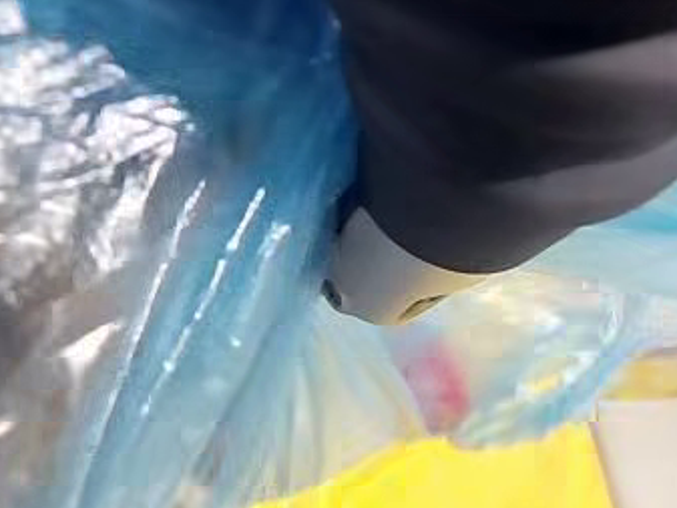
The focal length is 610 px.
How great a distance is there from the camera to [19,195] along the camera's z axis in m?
0.099

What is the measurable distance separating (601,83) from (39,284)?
8.8cm

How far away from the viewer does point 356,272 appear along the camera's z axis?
95 mm

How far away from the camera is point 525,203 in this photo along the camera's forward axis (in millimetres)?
72

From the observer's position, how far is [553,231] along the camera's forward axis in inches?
3.03

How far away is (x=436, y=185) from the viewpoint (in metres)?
0.074

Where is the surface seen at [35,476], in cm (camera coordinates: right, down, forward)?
(-5.2, 3.8, 10.3)

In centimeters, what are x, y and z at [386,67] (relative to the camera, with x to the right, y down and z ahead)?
(0.5, -2.0, 6.6)

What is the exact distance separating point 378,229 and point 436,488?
0.312 meters

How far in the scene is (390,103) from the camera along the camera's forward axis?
0.069 meters

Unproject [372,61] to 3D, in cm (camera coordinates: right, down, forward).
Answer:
(0.4, -2.1, 6.7)

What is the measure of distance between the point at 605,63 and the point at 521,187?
19 mm

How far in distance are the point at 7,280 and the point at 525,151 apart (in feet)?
0.274

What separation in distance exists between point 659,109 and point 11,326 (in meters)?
0.097

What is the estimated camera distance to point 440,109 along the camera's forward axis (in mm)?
65

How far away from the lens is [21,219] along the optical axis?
99 mm

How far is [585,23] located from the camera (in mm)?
53
